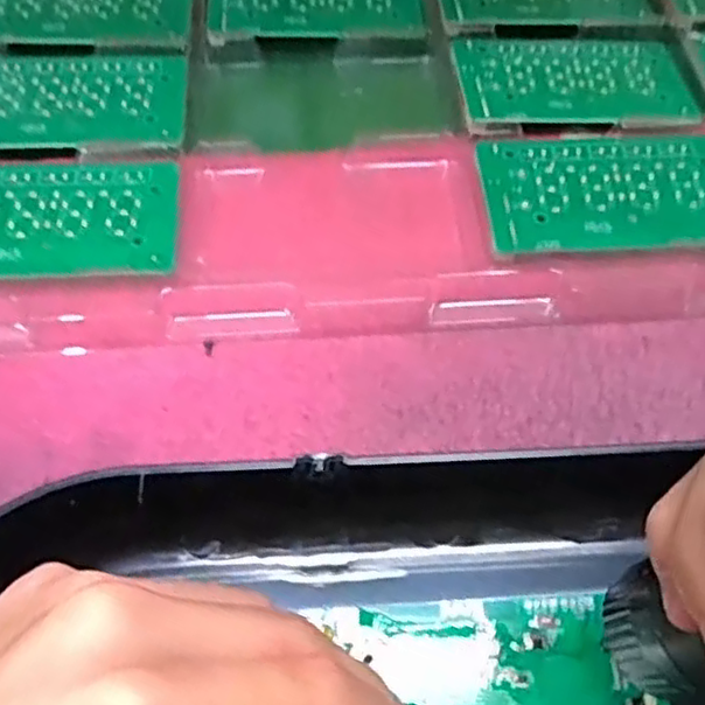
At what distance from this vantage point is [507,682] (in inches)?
9.07

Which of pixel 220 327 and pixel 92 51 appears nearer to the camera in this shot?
pixel 220 327

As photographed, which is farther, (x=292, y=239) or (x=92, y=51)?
(x=92, y=51)

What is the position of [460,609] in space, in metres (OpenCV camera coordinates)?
(0.033, 0.079, 0.240)

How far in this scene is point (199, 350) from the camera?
289mm

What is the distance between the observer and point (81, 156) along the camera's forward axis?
1.060 ft

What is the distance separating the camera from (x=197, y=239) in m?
0.30

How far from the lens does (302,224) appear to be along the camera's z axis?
12.41 inches

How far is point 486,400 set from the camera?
283mm

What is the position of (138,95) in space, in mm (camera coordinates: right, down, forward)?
(-97, -117, 343)

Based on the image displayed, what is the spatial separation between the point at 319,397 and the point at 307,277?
51mm

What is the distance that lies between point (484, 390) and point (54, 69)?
0.806 ft

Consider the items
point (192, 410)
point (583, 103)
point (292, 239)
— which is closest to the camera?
point (192, 410)

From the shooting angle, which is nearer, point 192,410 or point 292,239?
point 192,410

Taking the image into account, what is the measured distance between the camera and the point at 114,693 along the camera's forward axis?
13.7cm

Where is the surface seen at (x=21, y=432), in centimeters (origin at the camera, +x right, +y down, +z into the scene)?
(-11.7, 2.8, 27.1)

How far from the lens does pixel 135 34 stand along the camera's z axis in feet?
1.20

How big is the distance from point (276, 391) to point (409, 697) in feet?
0.37

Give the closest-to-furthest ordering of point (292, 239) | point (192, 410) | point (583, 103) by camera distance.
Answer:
1. point (192, 410)
2. point (292, 239)
3. point (583, 103)

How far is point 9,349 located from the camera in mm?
287

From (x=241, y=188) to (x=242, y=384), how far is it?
0.09 m

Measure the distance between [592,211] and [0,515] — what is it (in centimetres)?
24.2

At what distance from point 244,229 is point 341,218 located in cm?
4.0
